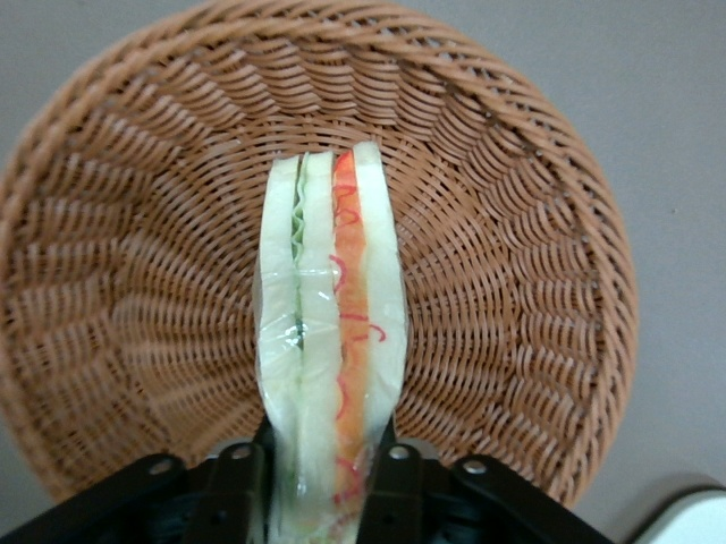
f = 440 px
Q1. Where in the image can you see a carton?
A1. The camera can't see the carton from here.

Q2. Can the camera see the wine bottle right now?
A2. no

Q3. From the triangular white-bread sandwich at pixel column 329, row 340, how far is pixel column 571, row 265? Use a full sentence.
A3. The distance from the triangular white-bread sandwich at pixel column 329, row 340 to pixel column 571, row 265 is 123 mm.

